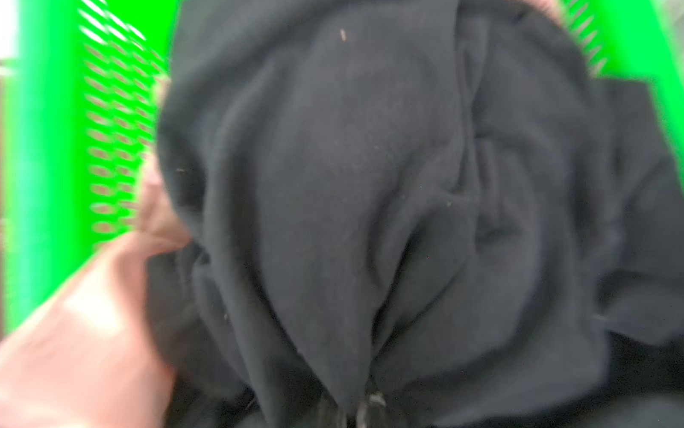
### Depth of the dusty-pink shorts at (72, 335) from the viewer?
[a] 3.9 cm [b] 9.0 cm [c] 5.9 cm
[b] 9.0 cm

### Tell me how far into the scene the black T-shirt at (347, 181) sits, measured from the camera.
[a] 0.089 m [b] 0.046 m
[a] 0.089 m

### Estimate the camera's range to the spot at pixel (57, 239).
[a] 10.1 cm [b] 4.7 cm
[a] 10.1 cm

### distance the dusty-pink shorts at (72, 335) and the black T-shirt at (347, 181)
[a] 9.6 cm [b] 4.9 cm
[a] 9.6 cm

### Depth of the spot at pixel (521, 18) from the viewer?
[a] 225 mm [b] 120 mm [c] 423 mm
[b] 120 mm

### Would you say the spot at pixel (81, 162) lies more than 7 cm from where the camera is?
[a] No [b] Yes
[b] Yes

